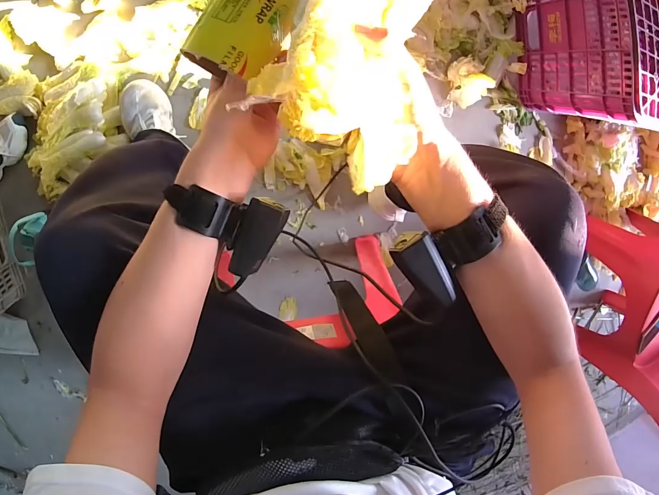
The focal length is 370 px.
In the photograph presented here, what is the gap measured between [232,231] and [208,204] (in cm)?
3.3

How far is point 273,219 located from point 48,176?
0.70m

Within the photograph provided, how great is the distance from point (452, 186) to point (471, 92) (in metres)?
0.66

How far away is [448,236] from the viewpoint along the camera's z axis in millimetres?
300

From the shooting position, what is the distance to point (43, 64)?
2.174ft

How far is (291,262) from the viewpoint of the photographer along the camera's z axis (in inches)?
36.55

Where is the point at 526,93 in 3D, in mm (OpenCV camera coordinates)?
(522, -384, 811)

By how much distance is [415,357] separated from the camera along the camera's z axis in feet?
1.34

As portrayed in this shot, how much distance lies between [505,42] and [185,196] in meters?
0.91

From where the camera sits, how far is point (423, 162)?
29.1 cm

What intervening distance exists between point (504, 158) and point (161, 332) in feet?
1.42

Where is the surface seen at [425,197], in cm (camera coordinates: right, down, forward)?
(8.0, -4.1, 30.1)

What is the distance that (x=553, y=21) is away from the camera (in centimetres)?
64.3

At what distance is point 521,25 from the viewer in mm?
744

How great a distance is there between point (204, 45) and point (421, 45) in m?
0.65

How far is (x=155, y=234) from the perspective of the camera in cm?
29.3

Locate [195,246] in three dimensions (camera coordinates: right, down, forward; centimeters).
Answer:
(-11.1, 0.0, 29.7)

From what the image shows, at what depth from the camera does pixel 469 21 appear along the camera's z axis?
764mm
